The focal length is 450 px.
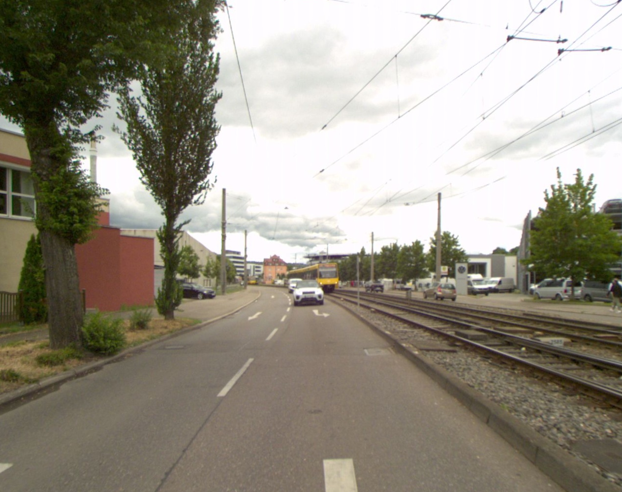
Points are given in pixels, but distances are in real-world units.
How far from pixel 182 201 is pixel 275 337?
5902 millimetres

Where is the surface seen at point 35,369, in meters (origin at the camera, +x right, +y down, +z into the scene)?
(-4.81, 2.16, 7.68)

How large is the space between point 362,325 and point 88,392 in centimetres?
1069

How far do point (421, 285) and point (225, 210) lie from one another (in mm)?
36371

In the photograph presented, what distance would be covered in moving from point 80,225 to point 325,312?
15571 millimetres

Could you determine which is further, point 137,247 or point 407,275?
point 407,275

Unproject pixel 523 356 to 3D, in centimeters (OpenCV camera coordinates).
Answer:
(473, 248, 975)

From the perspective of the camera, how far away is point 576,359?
9.35 m

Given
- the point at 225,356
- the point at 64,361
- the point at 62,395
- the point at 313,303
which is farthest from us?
the point at 313,303

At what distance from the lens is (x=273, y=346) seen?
11331 mm

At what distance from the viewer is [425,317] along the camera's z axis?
18794 mm

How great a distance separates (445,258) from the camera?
179ft

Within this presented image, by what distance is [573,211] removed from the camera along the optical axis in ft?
115

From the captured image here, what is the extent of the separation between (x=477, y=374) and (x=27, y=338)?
12143 mm

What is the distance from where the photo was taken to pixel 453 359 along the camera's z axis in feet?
29.1

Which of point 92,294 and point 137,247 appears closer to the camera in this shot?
point 92,294

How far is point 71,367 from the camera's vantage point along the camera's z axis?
8.33m

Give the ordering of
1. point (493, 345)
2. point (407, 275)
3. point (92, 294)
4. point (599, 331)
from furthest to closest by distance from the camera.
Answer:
point (407, 275)
point (92, 294)
point (599, 331)
point (493, 345)

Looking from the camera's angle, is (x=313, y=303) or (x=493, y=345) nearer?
(x=493, y=345)

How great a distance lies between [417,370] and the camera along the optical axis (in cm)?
773

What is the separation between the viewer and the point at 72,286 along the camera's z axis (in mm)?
8857

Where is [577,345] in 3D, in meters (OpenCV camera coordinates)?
(6.75, 2.54, 11.13)

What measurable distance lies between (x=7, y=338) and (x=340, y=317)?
1216 cm
